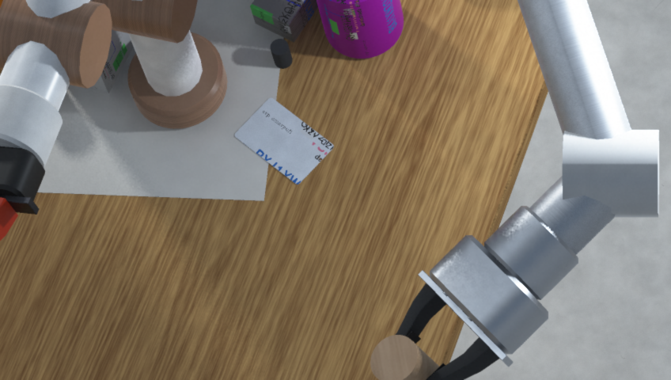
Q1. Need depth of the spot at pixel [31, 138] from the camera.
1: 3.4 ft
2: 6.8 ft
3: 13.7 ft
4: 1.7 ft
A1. 2

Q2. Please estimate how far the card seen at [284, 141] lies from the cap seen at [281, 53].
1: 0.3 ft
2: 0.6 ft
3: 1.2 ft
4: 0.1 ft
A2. 1

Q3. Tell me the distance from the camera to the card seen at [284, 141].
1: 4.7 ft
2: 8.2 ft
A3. 2

